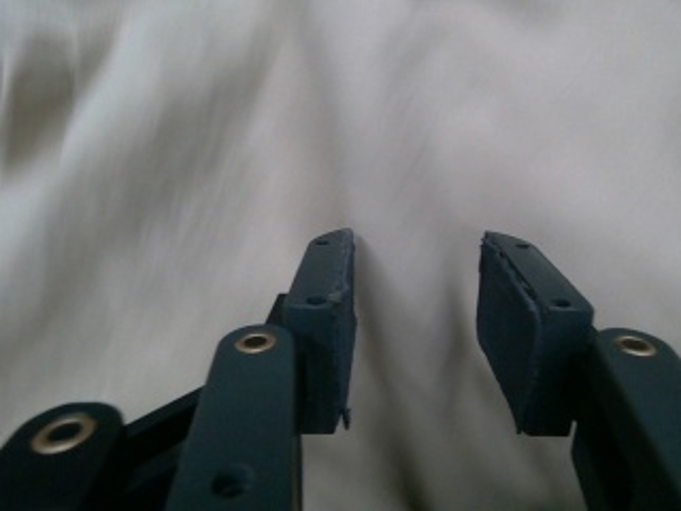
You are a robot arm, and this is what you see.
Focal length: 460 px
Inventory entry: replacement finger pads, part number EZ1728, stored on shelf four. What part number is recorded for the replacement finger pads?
The recorded part number is EZ1728.
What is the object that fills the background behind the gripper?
A wrinkled cloth
How far from the camera would you say the pale cloth near column 409, row 118 is?
15.7 cm
What's the depth of the surface at column 420, row 143 in this frame?
15.3 cm
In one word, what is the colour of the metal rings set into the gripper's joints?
Gold
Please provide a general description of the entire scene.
The photograph shows two dark gripper fingers entering from the lower edge, with an open gap between their jaws. Behind them, a pale, softly wrinkled cloth fills the background. Nothing is held between the jaws.
Depth of the surface at column 599, row 90 from the viewer?
15.8 cm
